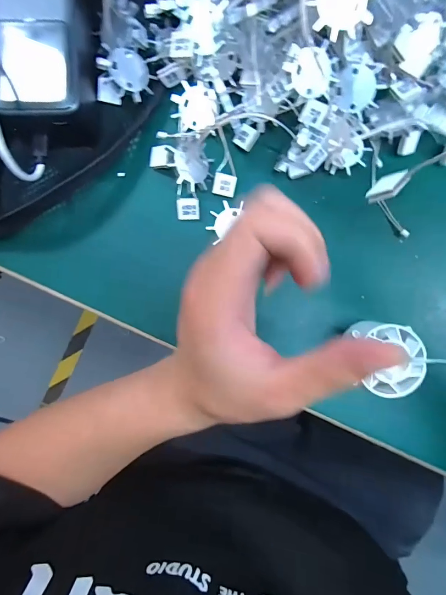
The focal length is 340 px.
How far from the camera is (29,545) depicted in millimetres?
220

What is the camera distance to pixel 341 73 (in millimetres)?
241

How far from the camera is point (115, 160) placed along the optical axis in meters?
0.265

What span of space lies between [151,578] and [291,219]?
248mm

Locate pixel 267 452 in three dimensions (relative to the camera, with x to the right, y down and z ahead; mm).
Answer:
(52, 183, 404)

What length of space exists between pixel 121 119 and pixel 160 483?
323mm

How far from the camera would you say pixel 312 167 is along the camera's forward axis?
0.254 metres

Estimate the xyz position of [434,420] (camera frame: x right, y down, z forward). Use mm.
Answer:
(190, 111, 308)

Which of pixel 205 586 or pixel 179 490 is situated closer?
pixel 205 586

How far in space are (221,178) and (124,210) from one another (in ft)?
0.265

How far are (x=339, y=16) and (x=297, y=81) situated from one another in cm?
4.0

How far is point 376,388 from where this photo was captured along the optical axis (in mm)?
244

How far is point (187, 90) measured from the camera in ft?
0.831

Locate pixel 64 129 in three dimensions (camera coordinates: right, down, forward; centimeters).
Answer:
(-11.4, -12.1, 24.7)

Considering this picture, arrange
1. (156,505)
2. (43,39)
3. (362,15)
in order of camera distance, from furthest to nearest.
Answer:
(156,505) → (43,39) → (362,15)

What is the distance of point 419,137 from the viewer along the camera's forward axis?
10.28 inches

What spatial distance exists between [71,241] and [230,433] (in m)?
0.272

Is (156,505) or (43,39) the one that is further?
(156,505)

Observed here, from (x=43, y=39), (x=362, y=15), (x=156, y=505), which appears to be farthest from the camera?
(x=156, y=505)

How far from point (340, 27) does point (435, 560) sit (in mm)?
1870

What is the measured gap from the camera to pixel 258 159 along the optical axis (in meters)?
0.268

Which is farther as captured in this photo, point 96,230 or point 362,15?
point 96,230

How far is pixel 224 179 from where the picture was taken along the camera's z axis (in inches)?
10.23
